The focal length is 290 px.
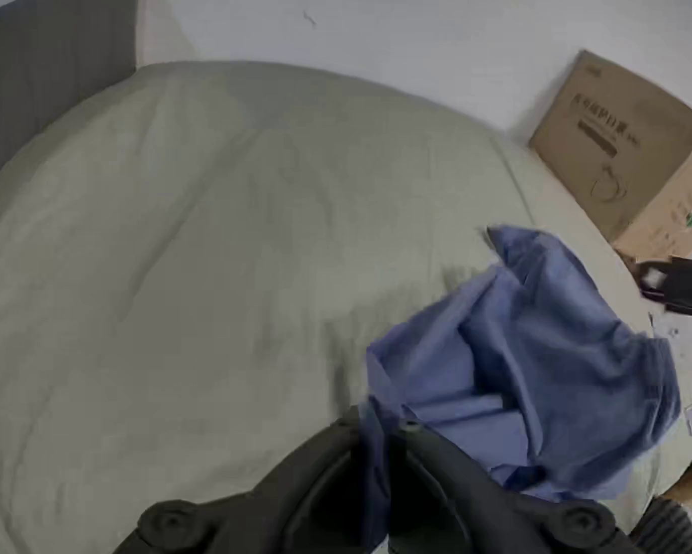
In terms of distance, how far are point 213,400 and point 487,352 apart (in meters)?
0.217

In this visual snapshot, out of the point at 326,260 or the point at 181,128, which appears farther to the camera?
the point at 181,128

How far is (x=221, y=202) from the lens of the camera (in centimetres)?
28.2

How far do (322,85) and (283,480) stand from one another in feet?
2.648

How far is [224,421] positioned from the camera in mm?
159

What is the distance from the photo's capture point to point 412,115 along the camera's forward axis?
64.3 cm

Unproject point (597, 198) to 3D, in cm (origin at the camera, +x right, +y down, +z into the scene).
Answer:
(75.0, -25.2, 61.6)

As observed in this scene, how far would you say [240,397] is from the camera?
0.172 m

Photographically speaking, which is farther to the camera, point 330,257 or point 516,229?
point 516,229

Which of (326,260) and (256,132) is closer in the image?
(326,260)

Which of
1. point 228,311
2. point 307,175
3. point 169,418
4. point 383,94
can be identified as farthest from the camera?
point 383,94

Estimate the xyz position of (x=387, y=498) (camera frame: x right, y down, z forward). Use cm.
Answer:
(1.3, 7.9, 8.1)

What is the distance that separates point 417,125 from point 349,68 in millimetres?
409

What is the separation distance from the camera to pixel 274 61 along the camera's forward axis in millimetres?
750

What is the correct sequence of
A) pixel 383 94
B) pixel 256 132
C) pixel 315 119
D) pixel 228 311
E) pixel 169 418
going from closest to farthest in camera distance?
pixel 169 418 → pixel 228 311 → pixel 256 132 → pixel 315 119 → pixel 383 94

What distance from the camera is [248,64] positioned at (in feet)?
2.317

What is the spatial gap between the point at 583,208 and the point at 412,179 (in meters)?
0.694

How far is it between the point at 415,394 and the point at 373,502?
0.398 ft

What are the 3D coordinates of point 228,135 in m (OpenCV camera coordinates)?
(-0.178, -0.211, 0.377)

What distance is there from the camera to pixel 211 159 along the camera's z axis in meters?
0.330

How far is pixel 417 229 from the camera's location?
328 millimetres

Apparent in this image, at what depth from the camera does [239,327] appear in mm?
204

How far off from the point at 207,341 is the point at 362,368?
11.6cm
